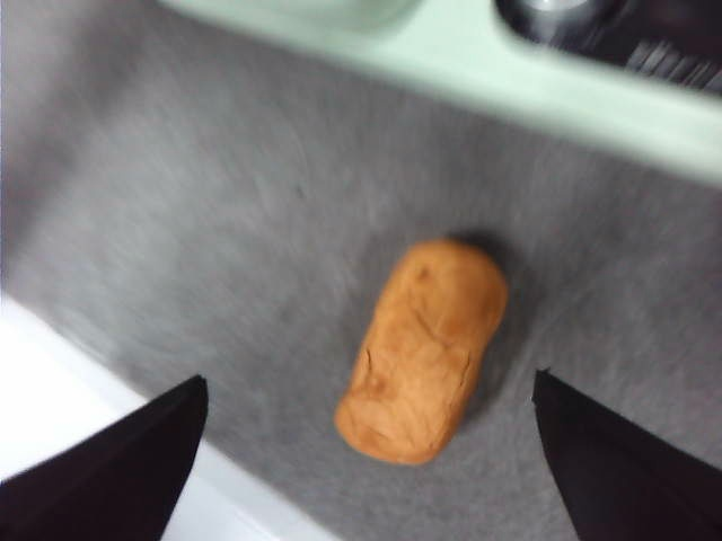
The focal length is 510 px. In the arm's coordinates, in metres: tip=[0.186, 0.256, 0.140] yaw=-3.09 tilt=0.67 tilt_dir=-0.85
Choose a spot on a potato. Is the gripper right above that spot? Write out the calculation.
Potato: at (423, 351)
Spot straight below the gripper: (451, 374)
Error right in the image ≈ -0.011 m
Error up in the image ≈ 0.009 m
Image right, in the arm's axes = (cos(yaw), sin(yaw)) = (cos(-3.09), sin(-3.09)) = (-0.999, -0.052)
Image up, in the arm's axes = (-sin(yaw), cos(yaw)) = (0.052, -0.999)
Move = error right · image right + error up · image up = -0.011 · (-0.999, -0.052) + 0.009 · (0.052, -0.999) = (0.011, -0.008) m
Target = tip + move = (0.186, 0.256) + (0.011, -0.008) = (0.197, 0.248) m
Distance to move = √(0.011² + (-0.008)²) = 0.014 m
Lined up (within 0.02 m)? 0.014 < 0.02, so yes
